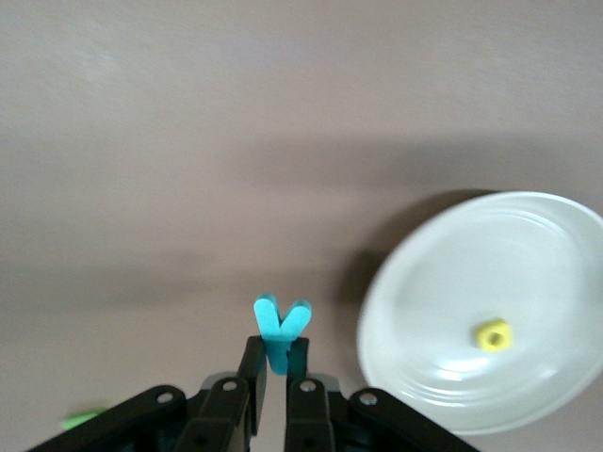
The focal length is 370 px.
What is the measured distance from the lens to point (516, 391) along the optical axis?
0.966 feet

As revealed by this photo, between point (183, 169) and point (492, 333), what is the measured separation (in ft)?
0.84

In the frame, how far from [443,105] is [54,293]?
0.29m

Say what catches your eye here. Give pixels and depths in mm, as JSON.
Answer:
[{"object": "yellow letter", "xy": [493, 334], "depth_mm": 280}, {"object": "beige plate", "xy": [443, 282], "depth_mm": 264}]

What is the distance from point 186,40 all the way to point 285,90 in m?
0.06

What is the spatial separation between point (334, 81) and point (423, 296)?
16.2cm

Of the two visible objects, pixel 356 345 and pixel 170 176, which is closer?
pixel 170 176

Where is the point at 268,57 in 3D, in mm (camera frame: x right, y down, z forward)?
(-21, -101, 217)

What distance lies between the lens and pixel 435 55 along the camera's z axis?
0.22 meters

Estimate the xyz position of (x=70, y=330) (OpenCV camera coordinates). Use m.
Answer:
(-0.170, 0.075, 0.263)

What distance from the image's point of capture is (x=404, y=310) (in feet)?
0.88

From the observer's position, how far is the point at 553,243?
0.26 meters

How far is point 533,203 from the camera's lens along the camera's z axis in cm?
23.9

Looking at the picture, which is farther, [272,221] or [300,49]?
[272,221]

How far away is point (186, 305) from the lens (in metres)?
0.26

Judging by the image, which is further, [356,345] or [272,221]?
[356,345]

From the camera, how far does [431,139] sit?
0.781 ft

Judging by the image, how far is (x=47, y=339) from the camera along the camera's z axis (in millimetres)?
263
